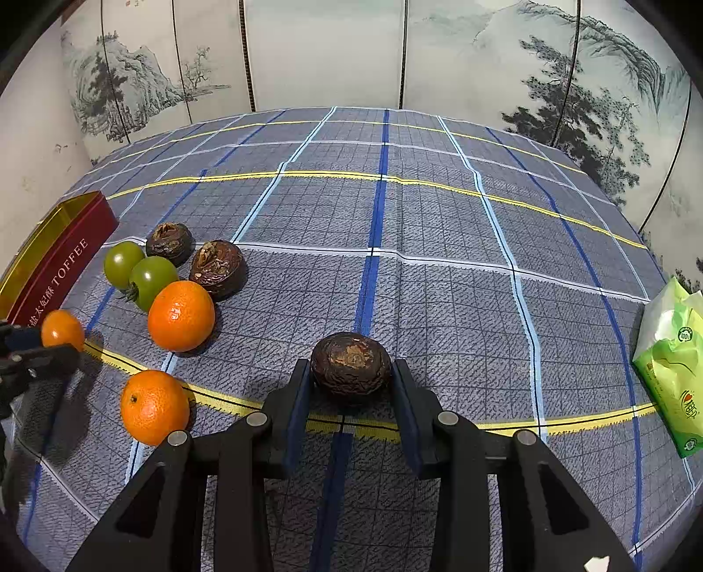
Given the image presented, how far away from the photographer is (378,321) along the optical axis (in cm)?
14.5

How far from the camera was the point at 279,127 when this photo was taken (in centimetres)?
36.9

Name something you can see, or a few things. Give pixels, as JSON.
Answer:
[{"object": "green packet", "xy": [672, 365]}]

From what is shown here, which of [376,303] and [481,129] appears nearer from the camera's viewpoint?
[376,303]

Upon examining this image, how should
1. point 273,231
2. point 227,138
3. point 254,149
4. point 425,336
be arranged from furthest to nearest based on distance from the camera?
1. point 227,138
2. point 254,149
3. point 273,231
4. point 425,336

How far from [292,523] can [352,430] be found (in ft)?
0.170

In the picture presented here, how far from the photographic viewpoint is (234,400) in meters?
0.118

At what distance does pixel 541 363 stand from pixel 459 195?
0.563 ft

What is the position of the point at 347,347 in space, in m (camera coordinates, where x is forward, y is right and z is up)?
(0.112, -0.001, -0.021)

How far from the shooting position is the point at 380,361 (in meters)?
0.110

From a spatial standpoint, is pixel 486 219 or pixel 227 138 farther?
pixel 227 138

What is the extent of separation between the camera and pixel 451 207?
215 millimetres

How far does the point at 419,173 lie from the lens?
0.254m

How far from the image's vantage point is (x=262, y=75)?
620 millimetres

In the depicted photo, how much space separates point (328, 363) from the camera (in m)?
0.108

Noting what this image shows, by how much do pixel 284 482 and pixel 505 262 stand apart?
0.196 metres

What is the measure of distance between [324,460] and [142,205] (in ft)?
1.091

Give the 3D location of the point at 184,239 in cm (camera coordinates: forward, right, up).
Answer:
(17.2, -12.4, 4.4)
